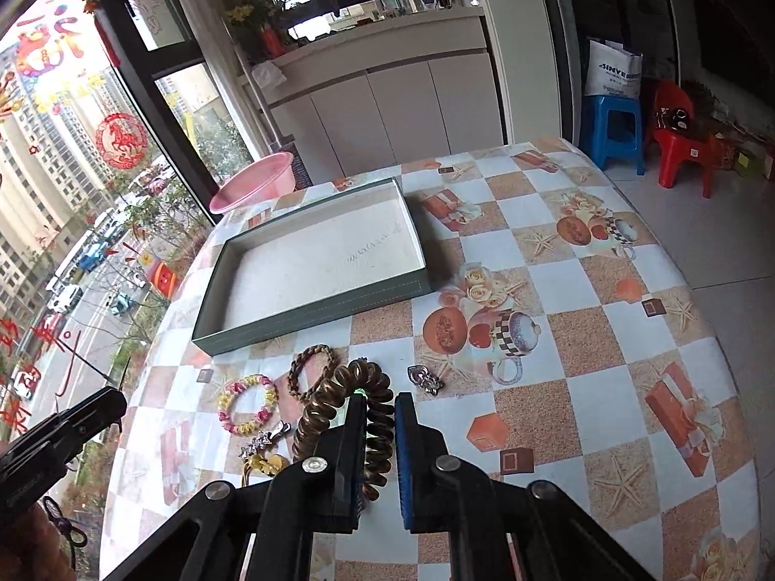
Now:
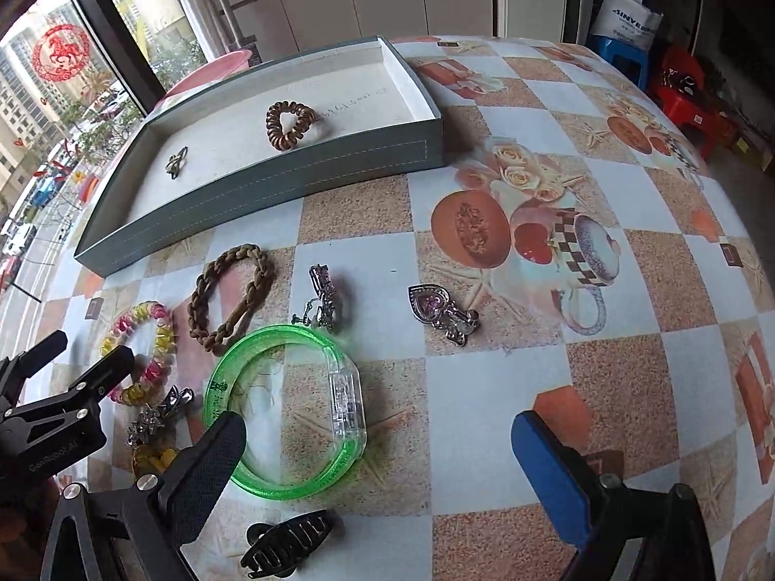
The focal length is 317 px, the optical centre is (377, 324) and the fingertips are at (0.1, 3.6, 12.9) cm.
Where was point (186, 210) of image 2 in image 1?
[279, 322]
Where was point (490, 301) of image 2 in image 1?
[451, 372]
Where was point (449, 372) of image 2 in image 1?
[427, 409]
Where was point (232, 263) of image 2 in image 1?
[312, 354]
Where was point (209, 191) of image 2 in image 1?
[295, 312]
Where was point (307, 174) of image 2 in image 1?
[353, 303]
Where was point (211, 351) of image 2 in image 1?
[303, 402]
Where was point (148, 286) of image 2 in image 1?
[253, 365]
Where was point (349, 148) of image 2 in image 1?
[376, 289]
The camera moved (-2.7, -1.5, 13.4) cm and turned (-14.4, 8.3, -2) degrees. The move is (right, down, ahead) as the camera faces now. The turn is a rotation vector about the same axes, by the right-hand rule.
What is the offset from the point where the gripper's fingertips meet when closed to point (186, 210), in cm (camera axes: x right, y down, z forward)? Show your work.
In image 1: (279, 322)
Lens distortion: too large to triangulate
Depth ≈ 16.3 cm
Right of the camera ≈ -12.1 cm
Down from the camera ≈ -7.2 cm
From the fingertips = (right, down, depth) - fingertips = (-12.1, -7.2, 16.3) - (0.1, 3.6, 12.9) = (-12.2, -10.8, 3.4) cm
Between the fingers? no
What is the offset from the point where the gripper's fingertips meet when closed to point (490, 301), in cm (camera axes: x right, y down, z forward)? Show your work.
In image 1: (451, 372)
Lens distortion: small
With the camera's turn undone = (451, 372) rotated by (14.4, -8.3, 2) degrees = (403, 293)
Parallax in x = 403 - 490 = -87 px
Pixels from centre = 403 - 377 = 26 px
Depth = (focal length · move right - pixels from centre · move ahead) / parallax = (317 · (-2.7) - 26 · 13.4) / (-87) = (-855.9 - 348.4) / (-87) = -1204.3 / (-87) = 13.8 cm
Right of the camera ≈ 5.1 cm
Down from the camera ≈ -1.0 cm
From the fingertips = (right, down, depth) - fingertips = (5.1, -1.0, 13.8) - (0.1, 3.6, 12.9) = (5.0, -4.6, 0.9) cm
Between the fingers? no
